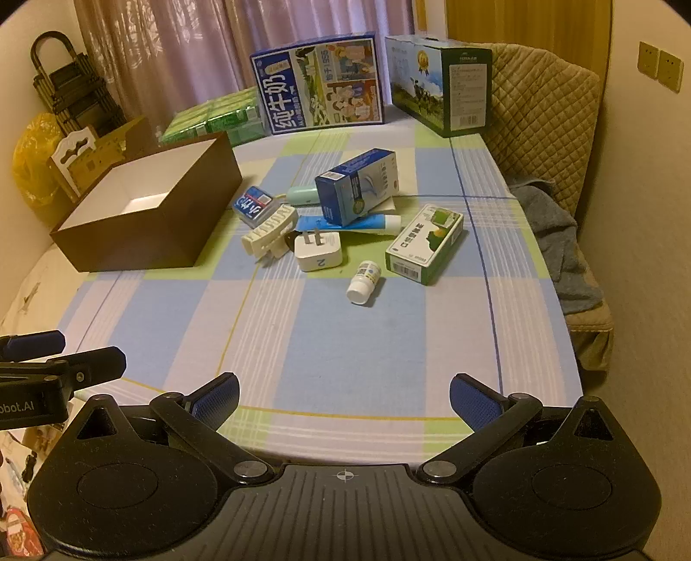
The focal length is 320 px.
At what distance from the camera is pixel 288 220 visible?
0.436 m

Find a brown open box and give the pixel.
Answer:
(147, 229)

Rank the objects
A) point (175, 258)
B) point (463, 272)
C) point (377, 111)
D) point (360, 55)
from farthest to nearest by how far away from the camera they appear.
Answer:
1. point (377, 111)
2. point (360, 55)
3. point (175, 258)
4. point (463, 272)

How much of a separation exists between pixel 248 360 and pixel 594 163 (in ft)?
3.596

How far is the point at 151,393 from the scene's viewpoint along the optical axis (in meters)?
0.333

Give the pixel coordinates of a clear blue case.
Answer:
(254, 205)

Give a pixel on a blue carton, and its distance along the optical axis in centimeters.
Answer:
(356, 188), 40.1 centimeters

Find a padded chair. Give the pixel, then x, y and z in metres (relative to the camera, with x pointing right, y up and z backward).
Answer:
(540, 108), at (0.524, 0.511, -0.638)

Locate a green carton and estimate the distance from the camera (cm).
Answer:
(426, 244), 37.8 cm

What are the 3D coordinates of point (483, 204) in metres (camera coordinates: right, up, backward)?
(0.218, 0.149, -0.462)

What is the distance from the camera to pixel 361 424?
0.937 feet

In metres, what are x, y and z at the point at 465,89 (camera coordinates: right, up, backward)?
(0.247, 0.428, -0.526)

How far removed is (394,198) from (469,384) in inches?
17.02

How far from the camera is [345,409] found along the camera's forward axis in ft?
0.977

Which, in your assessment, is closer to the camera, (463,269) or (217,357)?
(217,357)

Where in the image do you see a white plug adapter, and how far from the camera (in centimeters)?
[318, 253], 40.0 centimeters

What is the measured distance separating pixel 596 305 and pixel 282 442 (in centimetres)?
79.9

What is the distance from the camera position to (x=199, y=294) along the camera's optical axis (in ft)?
1.396

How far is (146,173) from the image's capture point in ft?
1.965

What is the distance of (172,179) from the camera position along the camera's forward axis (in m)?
0.611

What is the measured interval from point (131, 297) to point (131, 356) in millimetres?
124

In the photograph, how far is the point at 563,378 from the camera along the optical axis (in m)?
0.274

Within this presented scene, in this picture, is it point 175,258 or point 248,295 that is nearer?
point 248,295
